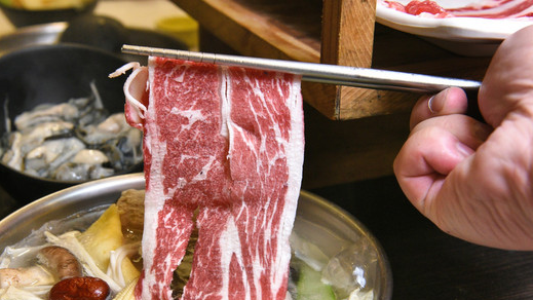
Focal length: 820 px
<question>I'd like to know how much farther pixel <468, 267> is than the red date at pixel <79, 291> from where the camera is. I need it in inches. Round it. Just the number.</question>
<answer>3</answer>
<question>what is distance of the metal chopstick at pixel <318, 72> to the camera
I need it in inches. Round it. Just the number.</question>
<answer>14</answer>
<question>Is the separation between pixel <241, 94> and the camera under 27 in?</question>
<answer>yes</answer>
